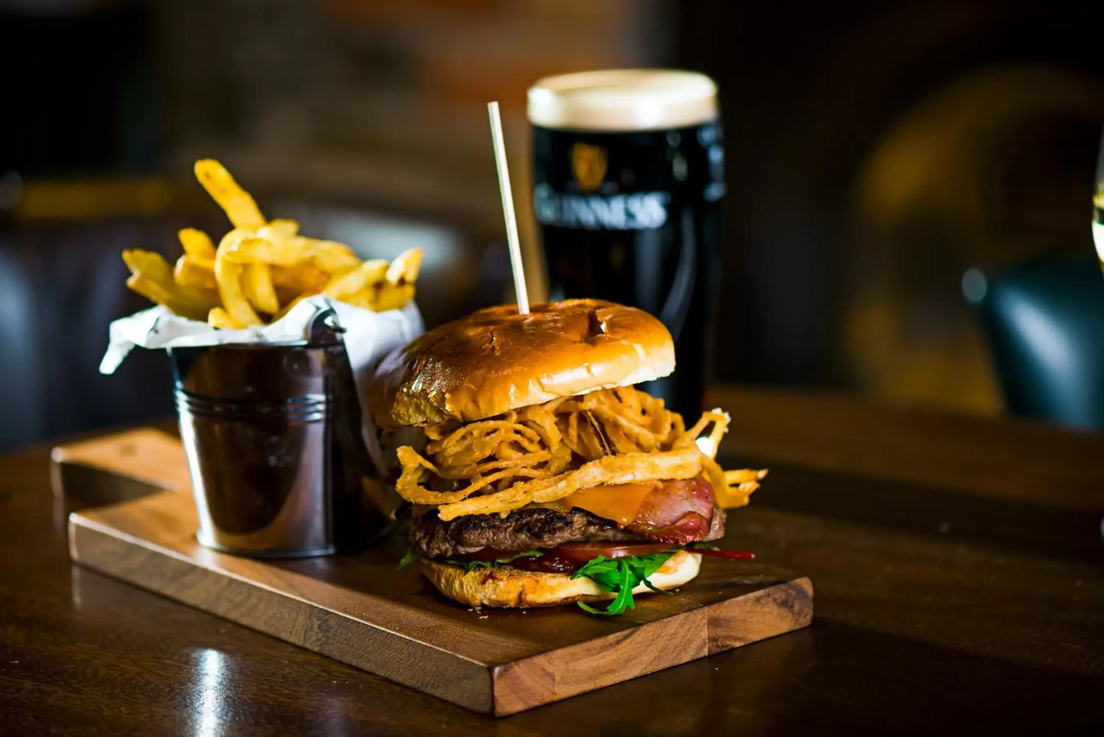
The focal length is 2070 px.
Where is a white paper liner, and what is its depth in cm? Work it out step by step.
Location: (289, 328)
Opposite edges: (110, 330), (424, 330)
Size in pixels = 424 - 110 = 314 px
Real size ≈ 11.6 cm
Distance = focal length · real size / size in pixels = 2070 · 11.6 / 314 = 76.5 cm
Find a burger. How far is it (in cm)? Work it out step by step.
Location: (551, 459)
Opposite edges: (372, 386), (723, 528)
Size in pixels = √((723 - 372)² + (528 - 386)²) = 379 px
Real size ≈ 13.0 cm
Distance = focal length · real size / size in pixels = 2070 · 13.0 / 379 = 71.0 cm
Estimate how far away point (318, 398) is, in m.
0.77
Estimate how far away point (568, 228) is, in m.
0.91
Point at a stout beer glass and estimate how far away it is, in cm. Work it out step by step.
Location: (635, 202)
Opposite edges: (598, 73), (691, 415)
Size in pixels = √((691 - 598)² + (415 - 73)²) = 354 px
Real size ≈ 15.4 cm
Distance = focal length · real size / size in pixels = 2070 · 15.4 / 354 = 90.1 cm
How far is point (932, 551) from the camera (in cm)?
80.0
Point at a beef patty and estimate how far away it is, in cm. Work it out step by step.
Location: (518, 531)
Opposite edges: (405, 533), (723, 524)
Size in pixels = √((723 - 405)² + (533 - 524)²) = 318 px
Real size ≈ 10.9 cm
Distance = focal length · real size / size in pixels = 2070 · 10.9 / 318 = 71.0 cm
